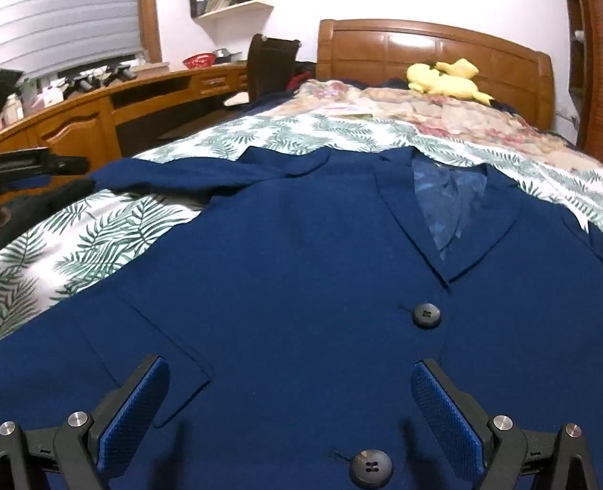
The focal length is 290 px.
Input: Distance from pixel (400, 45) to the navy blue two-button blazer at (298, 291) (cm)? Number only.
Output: 177.0
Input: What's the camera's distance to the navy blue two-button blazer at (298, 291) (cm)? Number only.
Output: 19.3
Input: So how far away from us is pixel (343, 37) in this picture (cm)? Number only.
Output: 147.4
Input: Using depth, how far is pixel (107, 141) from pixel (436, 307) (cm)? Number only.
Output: 126.0
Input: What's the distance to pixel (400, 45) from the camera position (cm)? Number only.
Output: 135.2
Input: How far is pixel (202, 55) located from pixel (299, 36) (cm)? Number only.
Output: 64.8
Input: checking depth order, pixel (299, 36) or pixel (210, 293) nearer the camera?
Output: pixel (210, 293)
